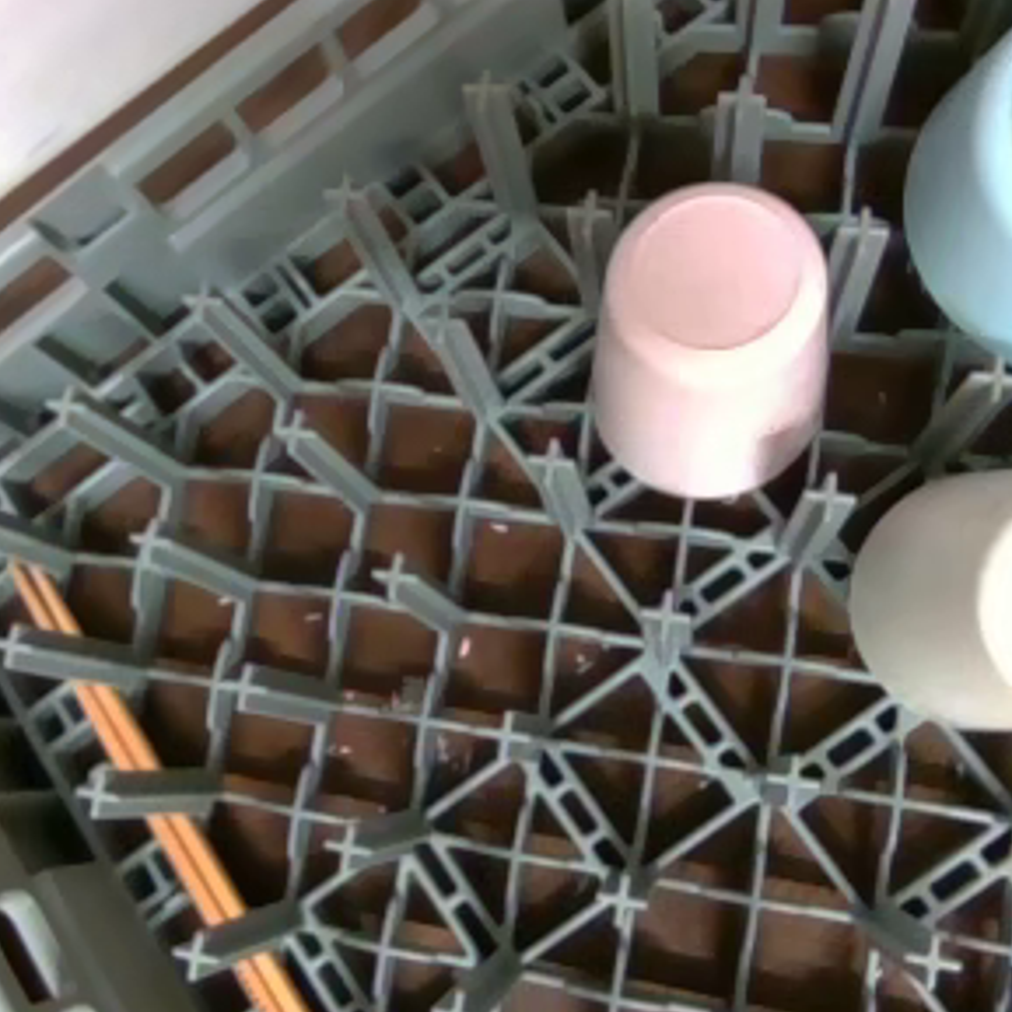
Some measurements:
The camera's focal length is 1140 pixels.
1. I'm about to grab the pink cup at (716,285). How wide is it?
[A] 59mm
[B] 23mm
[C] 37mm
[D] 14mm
[A] 59mm
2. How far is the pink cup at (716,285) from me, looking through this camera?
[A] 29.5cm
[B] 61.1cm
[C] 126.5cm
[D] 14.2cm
[A] 29.5cm
